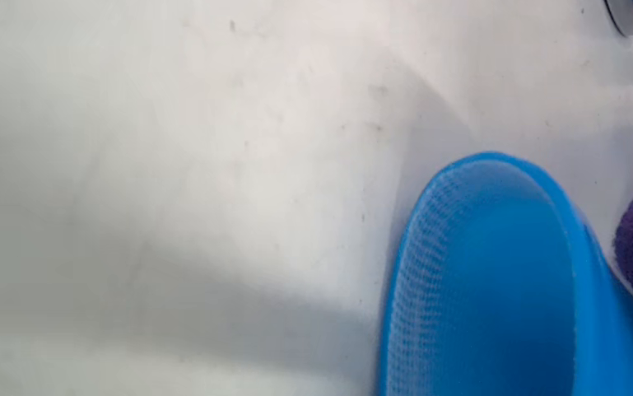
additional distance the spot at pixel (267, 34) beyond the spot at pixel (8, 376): 1.1 inches
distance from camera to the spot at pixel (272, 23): 3.7 inches
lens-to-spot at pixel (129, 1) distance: 3.0 inches
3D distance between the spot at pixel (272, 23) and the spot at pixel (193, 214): 1.3 inches
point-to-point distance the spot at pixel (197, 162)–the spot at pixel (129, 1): 0.9 inches
